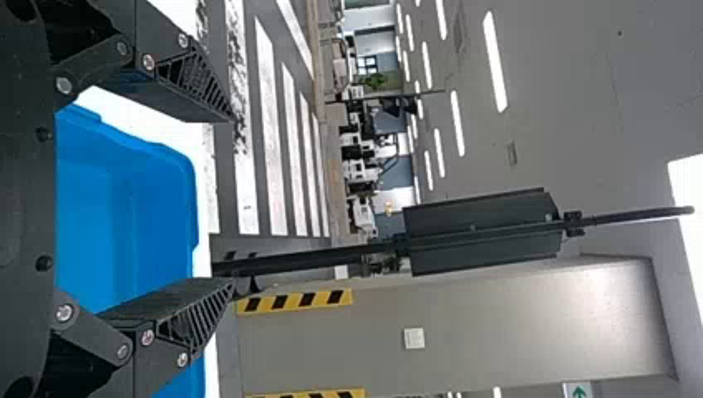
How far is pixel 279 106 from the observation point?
419.6cm

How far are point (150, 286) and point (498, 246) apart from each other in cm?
157.1

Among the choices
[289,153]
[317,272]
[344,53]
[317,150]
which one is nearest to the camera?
[289,153]

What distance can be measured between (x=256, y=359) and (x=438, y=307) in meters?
1.251

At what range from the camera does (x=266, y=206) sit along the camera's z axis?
3.317m

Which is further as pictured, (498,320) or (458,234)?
(498,320)

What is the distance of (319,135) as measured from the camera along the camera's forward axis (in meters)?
6.851

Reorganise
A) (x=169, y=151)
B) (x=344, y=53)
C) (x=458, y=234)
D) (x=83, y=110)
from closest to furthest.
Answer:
(x=83, y=110)
(x=169, y=151)
(x=458, y=234)
(x=344, y=53)

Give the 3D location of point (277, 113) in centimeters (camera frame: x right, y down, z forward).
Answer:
(-89.5, -94.5, 405.8)

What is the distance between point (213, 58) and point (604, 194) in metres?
3.043

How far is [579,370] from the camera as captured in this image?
2.196 meters

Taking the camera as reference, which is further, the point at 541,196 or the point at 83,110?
the point at 541,196

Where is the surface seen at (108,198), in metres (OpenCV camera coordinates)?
(-0.302, 0.001, 0.434)

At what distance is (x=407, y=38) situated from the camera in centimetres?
706.4

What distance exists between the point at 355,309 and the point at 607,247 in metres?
1.935

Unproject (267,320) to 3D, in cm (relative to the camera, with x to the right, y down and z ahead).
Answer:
(-59.9, 82.9, 240.9)

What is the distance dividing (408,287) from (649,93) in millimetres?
1892

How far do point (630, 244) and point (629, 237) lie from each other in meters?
0.045

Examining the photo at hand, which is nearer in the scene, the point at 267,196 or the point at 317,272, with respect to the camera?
the point at 267,196

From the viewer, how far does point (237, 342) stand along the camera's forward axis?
7.805ft

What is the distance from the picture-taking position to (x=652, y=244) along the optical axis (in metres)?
2.221

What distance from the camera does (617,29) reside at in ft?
7.761

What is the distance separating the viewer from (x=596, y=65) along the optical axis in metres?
2.618
